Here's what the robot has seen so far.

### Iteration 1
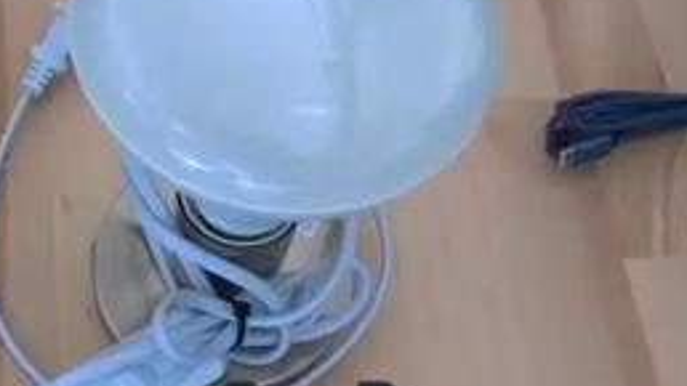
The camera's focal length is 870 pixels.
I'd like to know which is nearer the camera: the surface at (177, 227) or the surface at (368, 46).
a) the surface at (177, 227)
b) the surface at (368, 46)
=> b)
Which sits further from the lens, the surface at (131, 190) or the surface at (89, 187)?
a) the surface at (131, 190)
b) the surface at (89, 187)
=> b)
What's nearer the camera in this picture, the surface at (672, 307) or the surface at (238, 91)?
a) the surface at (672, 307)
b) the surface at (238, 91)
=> b)
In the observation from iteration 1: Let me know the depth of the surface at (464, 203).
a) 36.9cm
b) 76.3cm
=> a)

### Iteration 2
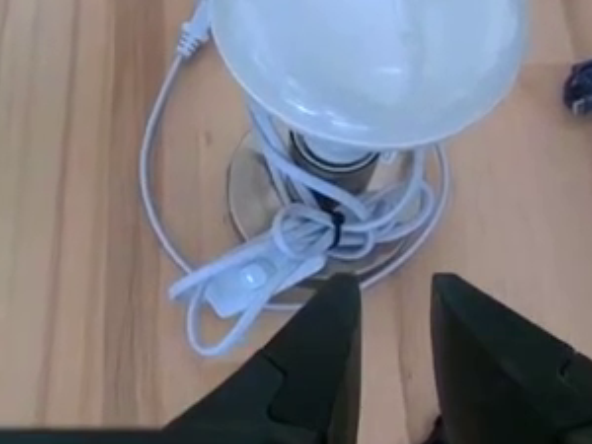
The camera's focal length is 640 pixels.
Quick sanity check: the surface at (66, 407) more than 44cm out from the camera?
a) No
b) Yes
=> a)
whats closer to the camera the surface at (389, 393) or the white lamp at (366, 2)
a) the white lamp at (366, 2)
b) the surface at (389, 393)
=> a)
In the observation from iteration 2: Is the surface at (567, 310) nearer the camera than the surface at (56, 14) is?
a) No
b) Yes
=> b)

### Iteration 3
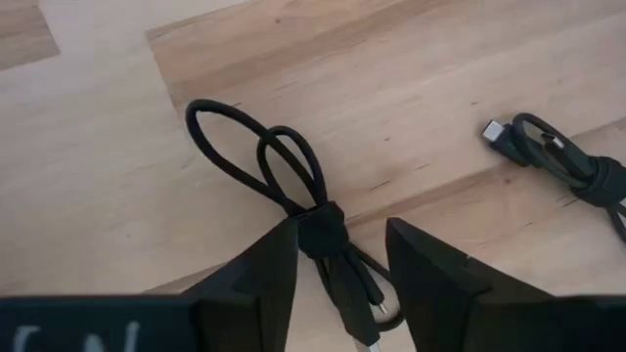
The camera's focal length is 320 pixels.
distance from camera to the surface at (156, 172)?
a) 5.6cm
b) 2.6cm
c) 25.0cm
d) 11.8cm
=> d)
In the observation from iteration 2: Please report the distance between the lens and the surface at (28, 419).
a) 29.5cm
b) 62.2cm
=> a)
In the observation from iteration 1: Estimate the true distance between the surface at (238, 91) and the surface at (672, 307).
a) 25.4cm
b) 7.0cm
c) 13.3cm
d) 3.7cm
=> a)

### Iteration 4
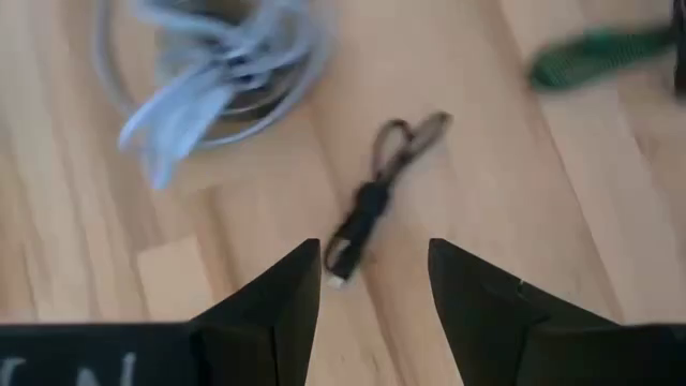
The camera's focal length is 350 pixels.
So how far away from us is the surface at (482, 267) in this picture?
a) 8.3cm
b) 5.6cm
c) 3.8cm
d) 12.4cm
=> a)
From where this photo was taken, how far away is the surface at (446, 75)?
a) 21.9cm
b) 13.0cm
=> a)
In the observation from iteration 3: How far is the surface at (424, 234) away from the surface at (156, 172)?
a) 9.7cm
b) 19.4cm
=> a)
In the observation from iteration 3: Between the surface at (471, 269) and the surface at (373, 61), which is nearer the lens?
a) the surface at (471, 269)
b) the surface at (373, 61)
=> a)
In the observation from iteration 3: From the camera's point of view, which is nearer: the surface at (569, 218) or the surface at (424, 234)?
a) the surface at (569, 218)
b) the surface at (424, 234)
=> b)
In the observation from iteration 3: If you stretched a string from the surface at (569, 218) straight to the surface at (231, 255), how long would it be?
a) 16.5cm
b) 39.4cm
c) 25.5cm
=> a)
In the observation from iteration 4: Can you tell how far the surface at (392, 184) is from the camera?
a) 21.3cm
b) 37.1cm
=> a)
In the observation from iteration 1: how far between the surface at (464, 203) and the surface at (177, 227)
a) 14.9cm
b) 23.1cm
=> a)
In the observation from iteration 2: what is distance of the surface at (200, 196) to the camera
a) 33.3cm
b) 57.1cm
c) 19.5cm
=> a)
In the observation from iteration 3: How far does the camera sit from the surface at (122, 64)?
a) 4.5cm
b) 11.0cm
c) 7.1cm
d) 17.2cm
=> b)
